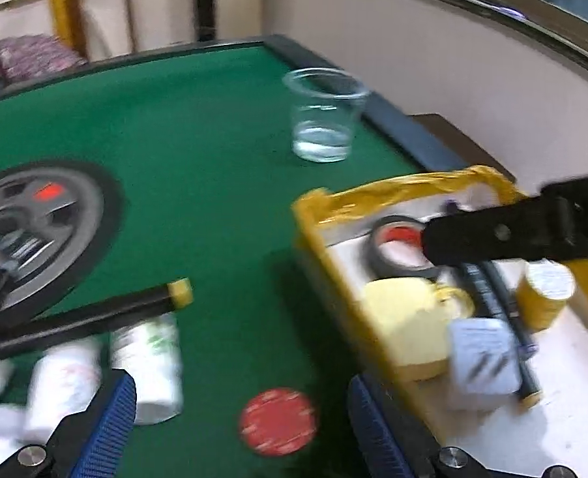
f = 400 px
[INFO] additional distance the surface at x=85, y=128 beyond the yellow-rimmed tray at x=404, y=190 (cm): 14
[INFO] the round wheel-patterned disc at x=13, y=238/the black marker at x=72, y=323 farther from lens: round wheel-patterned disc
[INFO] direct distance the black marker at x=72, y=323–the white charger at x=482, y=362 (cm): 22
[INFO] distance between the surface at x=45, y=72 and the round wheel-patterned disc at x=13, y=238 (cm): 180
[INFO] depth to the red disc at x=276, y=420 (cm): 19
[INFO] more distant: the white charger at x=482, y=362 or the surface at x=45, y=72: surface at x=45, y=72
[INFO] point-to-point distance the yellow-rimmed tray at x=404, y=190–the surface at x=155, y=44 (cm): 221
